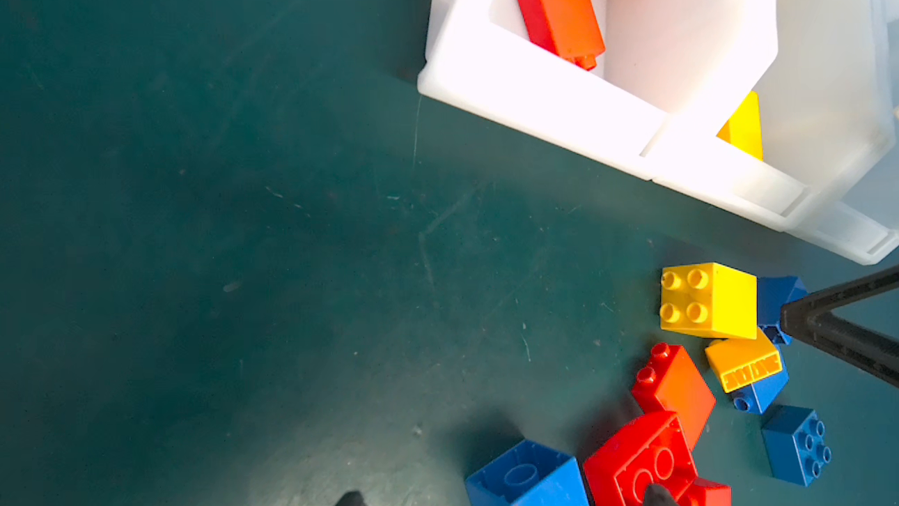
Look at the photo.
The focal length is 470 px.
From the camera's view, which of left or right makes the statement 'the red oblong plastic brick at (671, 385) lies to the ___ of the blue lego at (527, 493)' untrue? -> left
In a depth map from this camera where larger values mean farther, would the blue brick at (755, 397) have a smaller value than the blue lego at (527, 493)? -> no
For the slowest grab of the blue brick at (755, 397), should the gripper parked at the left or right edge of the picture be used? -> left
If a crop box centered on the red oblong plastic brick at (671, 385) were slid until it was centered on the blue lego at (527, 493), would it slide right or left? -> left
Suppose a cable pulls the blue lego at (527, 493) and the blue brick at (755, 397) toward the lens at the same speed. Does the blue lego at (527, 493) arrive first? -> yes
